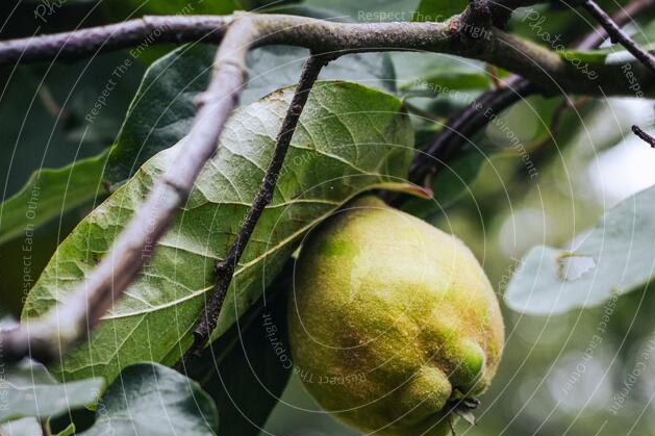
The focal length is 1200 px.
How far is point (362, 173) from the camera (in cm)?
42.7
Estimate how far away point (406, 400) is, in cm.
39.1
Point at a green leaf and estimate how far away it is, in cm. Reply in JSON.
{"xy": [213, 216], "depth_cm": 38.8}
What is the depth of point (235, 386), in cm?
45.2
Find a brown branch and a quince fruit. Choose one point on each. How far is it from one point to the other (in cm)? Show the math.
Brown branch: pixel (256, 208), depth ≈ 39.0 cm
Quince fruit: pixel (392, 323), depth ≈ 38.5 cm
Difference across the image ≈ 5.7 cm
Depth difference = 39.0 - 38.5 = 0.5 cm
Straight-line distance = √(difference across the image² + depth difference²) = √(5.7² + 0.5²) = 5.7 cm
